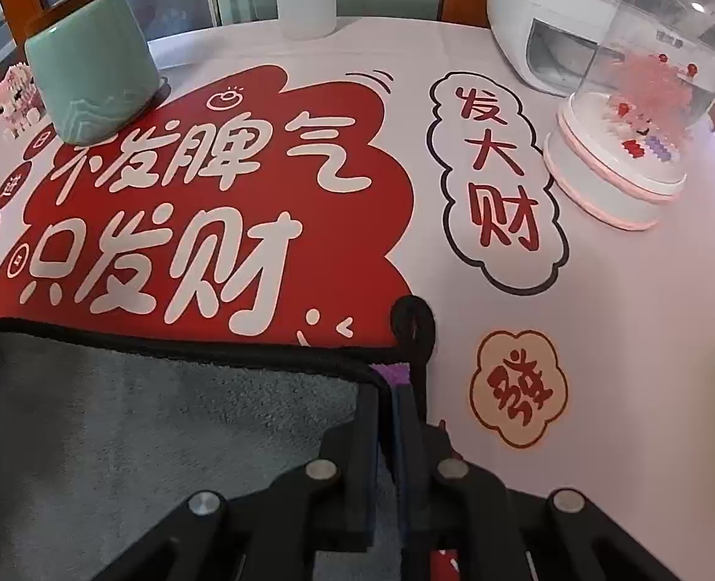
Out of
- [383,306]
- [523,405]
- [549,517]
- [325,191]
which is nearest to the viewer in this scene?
[549,517]

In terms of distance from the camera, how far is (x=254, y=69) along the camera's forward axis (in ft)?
0.981

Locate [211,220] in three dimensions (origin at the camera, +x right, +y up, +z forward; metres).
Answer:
(-0.087, 0.042, 0.209)

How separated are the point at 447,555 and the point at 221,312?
0.153 meters

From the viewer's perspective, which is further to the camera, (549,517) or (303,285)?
(303,285)

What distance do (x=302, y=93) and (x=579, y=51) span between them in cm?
23.4

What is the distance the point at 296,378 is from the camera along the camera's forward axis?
153mm

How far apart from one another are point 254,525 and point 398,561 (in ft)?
0.280

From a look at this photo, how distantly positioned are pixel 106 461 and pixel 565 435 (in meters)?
0.217

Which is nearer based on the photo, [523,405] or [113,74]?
[523,405]

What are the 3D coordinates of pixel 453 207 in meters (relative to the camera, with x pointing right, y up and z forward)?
(0.055, 0.049, 0.210)

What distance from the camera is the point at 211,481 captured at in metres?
0.135

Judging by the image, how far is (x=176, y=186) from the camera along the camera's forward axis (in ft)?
0.738

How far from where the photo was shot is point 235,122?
0.257 m

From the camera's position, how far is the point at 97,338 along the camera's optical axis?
0.164 meters

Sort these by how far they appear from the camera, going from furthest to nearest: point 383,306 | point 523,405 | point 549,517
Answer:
point 383,306 > point 523,405 > point 549,517

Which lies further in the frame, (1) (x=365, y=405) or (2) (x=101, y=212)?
(2) (x=101, y=212)

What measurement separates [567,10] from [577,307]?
0.223m

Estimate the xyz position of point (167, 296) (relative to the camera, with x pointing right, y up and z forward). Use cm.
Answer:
(-10.3, -0.3, 18.5)

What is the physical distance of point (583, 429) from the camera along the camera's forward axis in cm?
14.6

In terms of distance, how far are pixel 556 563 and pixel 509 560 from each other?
1.4cm

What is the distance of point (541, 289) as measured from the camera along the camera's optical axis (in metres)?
0.183

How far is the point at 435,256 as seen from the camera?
19.4 centimetres
